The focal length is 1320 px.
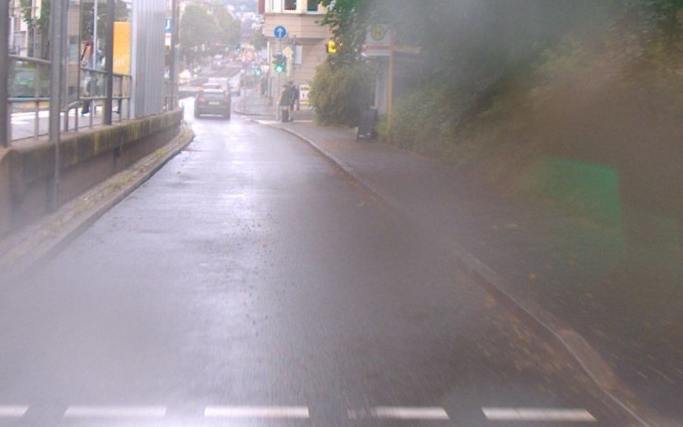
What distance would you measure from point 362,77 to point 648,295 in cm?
4586

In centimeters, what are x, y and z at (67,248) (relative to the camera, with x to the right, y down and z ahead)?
(-267, 32, 1283)

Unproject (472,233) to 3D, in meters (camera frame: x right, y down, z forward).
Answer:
(1.36, 0.19, 13.81)

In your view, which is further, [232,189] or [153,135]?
[153,135]

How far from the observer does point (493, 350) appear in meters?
8.11

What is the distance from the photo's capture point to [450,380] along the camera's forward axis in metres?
7.36

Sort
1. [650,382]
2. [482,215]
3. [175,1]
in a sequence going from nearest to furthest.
1. [650,382]
2. [482,215]
3. [175,1]

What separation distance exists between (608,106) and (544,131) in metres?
3.61

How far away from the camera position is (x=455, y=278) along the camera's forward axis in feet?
36.7

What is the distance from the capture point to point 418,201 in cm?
1797

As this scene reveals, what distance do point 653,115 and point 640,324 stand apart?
8995 mm

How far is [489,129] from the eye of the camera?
2820 centimetres

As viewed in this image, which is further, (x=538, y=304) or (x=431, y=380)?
(x=538, y=304)

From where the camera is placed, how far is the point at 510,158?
2168 cm

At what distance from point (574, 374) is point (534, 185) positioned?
12.1 meters

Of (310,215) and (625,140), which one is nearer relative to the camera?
(310,215)

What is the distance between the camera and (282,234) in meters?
14.3

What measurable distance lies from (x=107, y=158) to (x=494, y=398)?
49.7 ft

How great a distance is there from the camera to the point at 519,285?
10.1m

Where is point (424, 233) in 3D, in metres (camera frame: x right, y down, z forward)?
(0.93, 0.21, 14.84)

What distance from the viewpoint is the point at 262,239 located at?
14.1 meters

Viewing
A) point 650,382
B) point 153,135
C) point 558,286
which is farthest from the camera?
point 153,135

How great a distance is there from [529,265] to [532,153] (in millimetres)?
9469
